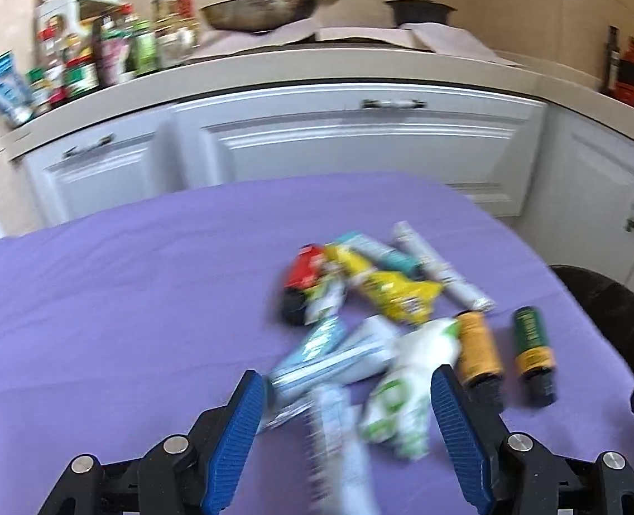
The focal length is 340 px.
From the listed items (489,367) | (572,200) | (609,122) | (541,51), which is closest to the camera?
(489,367)

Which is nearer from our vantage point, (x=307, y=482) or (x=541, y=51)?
(x=307, y=482)

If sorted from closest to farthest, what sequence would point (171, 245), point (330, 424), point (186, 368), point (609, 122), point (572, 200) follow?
point (330, 424)
point (186, 368)
point (171, 245)
point (609, 122)
point (572, 200)

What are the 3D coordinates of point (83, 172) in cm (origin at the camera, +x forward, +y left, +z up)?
(57.8, 48.7, 18.9)

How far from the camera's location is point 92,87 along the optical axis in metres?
0.542

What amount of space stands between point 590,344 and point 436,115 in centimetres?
53.5

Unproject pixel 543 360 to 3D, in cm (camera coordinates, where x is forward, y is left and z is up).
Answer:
(17.0, -13.9, -6.1)

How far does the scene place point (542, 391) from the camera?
0.159m

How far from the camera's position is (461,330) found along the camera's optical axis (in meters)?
0.200

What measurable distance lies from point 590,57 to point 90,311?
3.995 feet

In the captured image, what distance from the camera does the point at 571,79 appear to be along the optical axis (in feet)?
2.153

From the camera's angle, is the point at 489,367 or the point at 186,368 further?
the point at 186,368

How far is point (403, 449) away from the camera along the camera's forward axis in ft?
0.481

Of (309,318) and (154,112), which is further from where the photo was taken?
(154,112)

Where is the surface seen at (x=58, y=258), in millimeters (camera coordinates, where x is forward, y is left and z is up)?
(335, 321, 8)

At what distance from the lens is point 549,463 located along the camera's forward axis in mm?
54

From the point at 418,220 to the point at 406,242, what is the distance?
0.072m

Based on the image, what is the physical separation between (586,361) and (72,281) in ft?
1.561

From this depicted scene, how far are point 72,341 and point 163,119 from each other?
0.468 metres

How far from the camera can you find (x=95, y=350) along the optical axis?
0.223 metres

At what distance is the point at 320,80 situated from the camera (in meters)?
0.567

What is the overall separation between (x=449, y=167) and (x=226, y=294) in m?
0.578

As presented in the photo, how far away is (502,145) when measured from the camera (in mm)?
652
